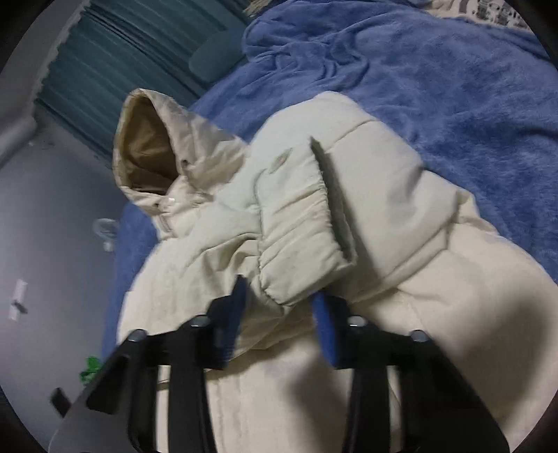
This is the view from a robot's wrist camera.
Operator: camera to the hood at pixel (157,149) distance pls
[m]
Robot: 0.368 m.
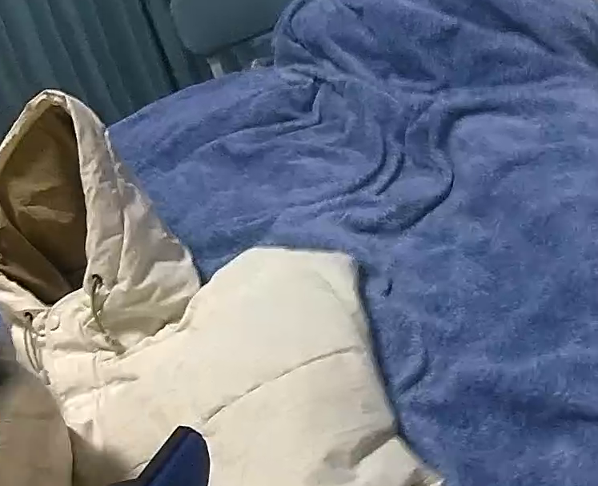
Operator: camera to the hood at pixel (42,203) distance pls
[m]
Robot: 0.520 m.
